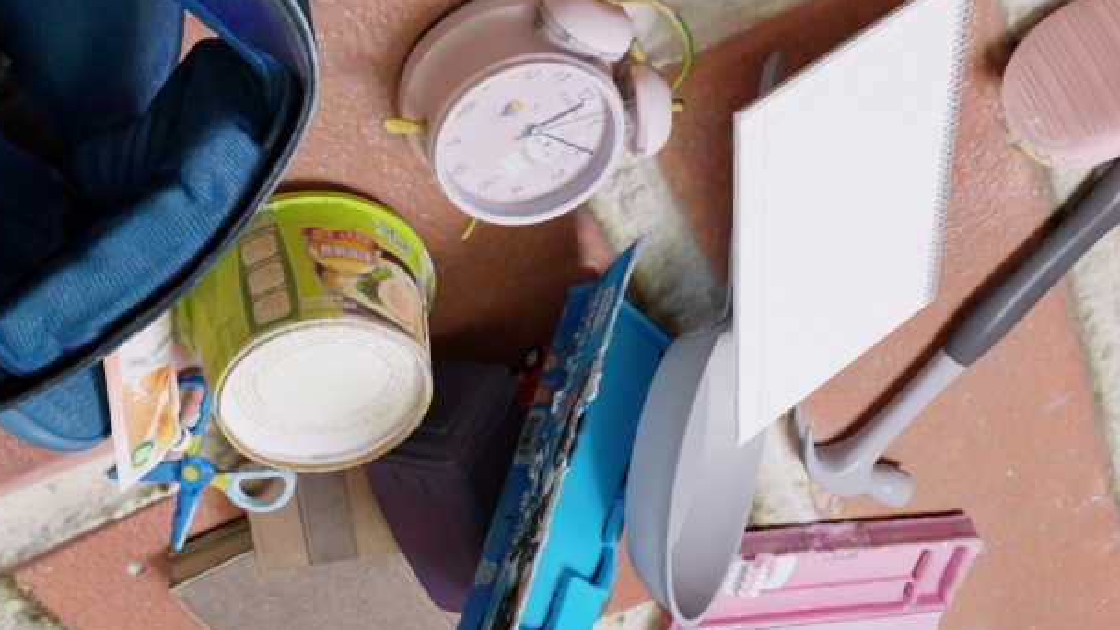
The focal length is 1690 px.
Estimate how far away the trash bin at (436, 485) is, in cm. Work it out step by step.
Edges: (517, 368), (438, 608)
True size across the view ≈ 15.3 cm
Apparent size = √((517 - 438)² + (608 - 368)²) = 253 px
Distance = focal length × true size / apparent size = 1690 × 15.3 / 253 = 102.2 cm
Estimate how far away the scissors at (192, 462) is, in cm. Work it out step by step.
Edges: (177, 380), (291, 498)
True size across the view ≈ 9.9 cm
Apparent size = √((291 - 177)² + (498 - 380)²) = 164 px
Distance = focal length × true size / apparent size = 1690 × 9.9 / 164 = 102.0 cm
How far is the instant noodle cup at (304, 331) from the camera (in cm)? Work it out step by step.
Edges: (304, 191), (304, 473)
True size across the view ≈ 15.5 cm
Apparent size = 473 - 191 = 282 px
Distance = focal length × true size / apparent size = 1690 × 15.5 / 282 = 92.9 cm
